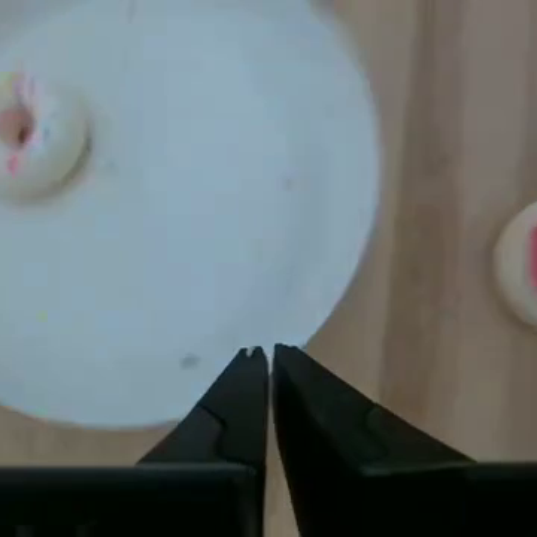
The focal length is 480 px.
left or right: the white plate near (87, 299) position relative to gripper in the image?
left
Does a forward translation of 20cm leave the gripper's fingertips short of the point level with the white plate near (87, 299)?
no
